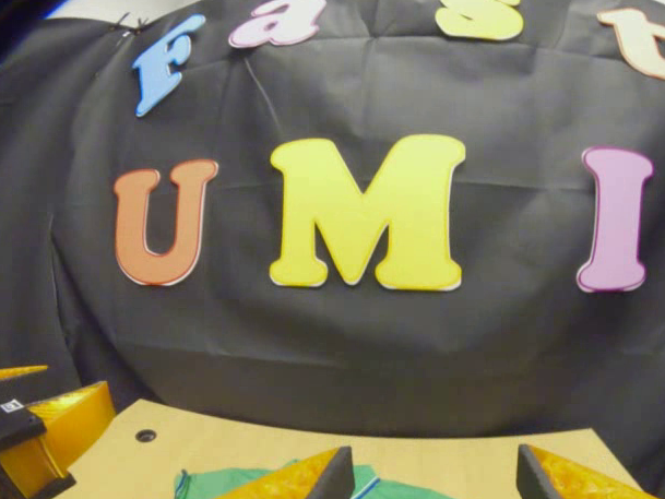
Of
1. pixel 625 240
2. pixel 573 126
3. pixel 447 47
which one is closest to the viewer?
pixel 625 240

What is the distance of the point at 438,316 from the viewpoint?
0.579 metres

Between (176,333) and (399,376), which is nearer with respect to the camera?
(399,376)

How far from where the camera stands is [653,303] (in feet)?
1.498

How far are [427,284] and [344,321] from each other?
0.167 metres

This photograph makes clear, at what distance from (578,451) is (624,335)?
283 millimetres

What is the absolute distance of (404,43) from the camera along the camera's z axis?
69.7 centimetres

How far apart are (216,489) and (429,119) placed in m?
0.861

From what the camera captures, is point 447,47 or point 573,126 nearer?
point 573,126

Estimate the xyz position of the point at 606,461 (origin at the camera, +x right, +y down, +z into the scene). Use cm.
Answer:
(47.6, 43.6, 37.8)

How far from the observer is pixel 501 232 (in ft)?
1.834

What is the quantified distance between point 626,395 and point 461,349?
1.317 feet

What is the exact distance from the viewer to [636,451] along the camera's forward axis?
0.450 metres

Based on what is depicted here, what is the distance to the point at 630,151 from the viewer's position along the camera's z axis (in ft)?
1.643

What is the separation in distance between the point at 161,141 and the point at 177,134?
0.053m

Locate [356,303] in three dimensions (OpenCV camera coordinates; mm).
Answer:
(42, 107, 618)

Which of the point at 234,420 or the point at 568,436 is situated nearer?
the point at 568,436

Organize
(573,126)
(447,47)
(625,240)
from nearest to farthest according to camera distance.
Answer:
(625,240), (573,126), (447,47)

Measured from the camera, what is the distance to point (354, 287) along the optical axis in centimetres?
62.3

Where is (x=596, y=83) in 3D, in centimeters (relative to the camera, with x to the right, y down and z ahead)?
(55.2, -48.0, 55.9)

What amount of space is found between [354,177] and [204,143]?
0.367 metres

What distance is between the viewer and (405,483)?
1.496 feet

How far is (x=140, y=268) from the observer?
73.7 cm
